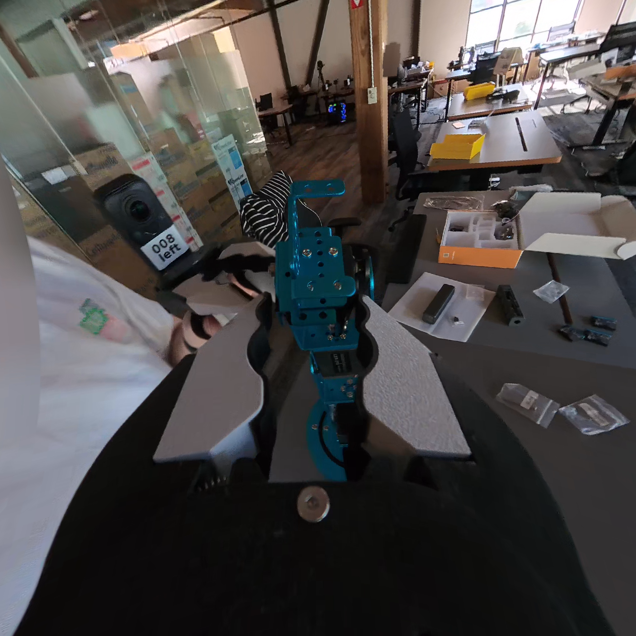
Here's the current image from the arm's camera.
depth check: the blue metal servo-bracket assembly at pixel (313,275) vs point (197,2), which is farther point (197,2)
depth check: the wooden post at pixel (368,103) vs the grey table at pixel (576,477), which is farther wooden post
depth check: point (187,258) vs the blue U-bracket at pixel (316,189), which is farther point (187,258)
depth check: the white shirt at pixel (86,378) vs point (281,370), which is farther point (281,370)
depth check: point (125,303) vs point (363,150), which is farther point (363,150)
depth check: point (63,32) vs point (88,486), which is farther point (63,32)
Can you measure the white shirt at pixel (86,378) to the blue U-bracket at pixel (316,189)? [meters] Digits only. 0.281
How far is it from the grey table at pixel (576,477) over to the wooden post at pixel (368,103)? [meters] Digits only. 3.406
